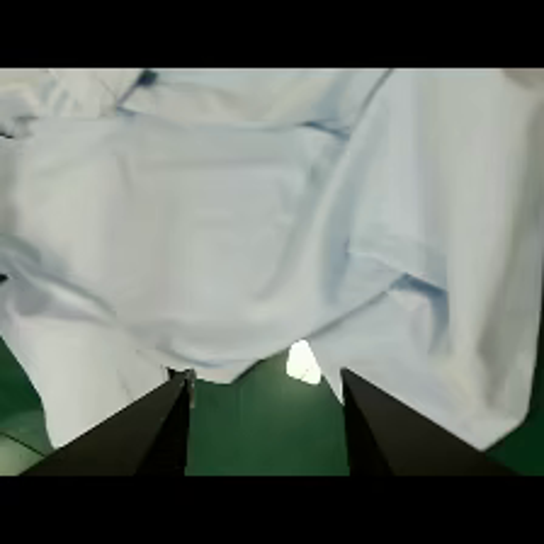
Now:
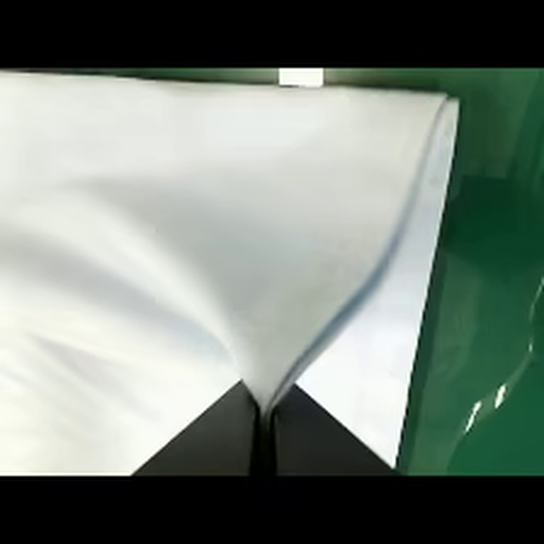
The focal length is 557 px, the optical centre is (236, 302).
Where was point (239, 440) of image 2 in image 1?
on the gripper
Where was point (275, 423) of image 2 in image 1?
on the gripper
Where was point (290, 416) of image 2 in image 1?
on the gripper
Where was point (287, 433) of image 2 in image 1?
on the gripper
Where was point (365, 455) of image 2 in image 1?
on the gripper
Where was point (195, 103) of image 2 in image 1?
out of view
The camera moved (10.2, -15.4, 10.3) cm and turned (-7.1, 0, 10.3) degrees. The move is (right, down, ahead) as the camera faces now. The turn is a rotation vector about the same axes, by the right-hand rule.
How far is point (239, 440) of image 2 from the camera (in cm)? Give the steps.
Same point in image 1: it moves with the camera, so can't triangulate
Depth ≈ 11.8 cm
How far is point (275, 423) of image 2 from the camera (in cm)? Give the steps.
Same point in image 1: it moves with the camera, so can't triangulate
Depth ≈ 13.4 cm
